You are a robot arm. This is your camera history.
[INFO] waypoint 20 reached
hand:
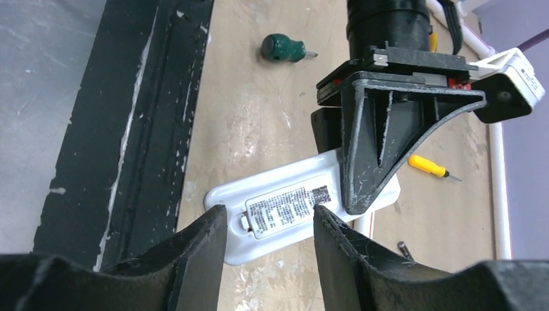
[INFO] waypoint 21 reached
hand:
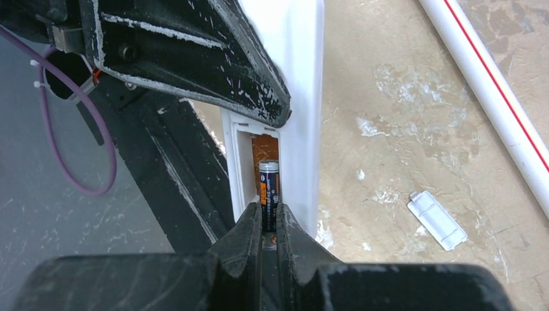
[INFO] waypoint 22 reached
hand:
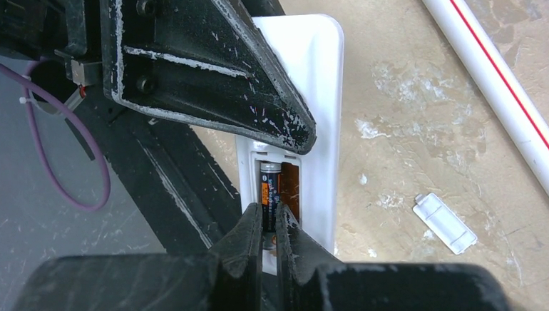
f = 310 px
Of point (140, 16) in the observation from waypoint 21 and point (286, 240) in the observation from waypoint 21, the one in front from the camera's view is point (286, 240) in the observation from waypoint 21.
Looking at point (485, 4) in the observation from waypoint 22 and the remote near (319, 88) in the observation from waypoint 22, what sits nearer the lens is the remote near (319, 88) in the observation from waypoint 22.
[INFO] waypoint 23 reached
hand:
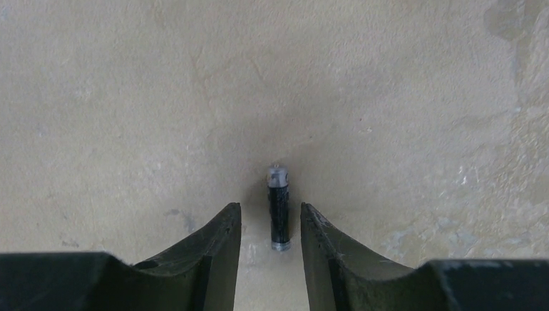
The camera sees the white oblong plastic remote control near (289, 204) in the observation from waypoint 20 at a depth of nineteen centimetres.
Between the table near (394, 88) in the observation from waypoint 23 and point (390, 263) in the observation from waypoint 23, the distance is nine centimetres.
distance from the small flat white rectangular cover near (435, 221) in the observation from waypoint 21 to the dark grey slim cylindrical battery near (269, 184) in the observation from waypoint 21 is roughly twenty-two centimetres
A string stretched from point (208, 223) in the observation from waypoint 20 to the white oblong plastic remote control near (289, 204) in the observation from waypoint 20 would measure eight centimetres.
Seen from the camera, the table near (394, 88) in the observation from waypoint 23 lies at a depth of fourteen centimetres.
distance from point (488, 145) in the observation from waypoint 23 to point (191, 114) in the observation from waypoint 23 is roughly fourteen centimetres
